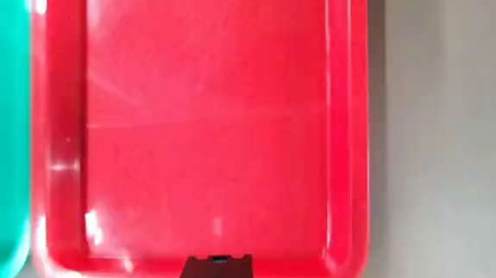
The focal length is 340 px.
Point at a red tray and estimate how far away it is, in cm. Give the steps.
Pixel: (200, 101)
Edges: (34, 133), (367, 133)
Size in pixels = 367 - 34 = 333 px
Actual size ≈ 25.9 cm
Depth = focal length * actual size / size in pixels = 340 * 25.9 / 333 = 26.4 cm
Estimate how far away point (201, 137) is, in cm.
28.1
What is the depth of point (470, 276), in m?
0.265
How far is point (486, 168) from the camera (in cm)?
26.6
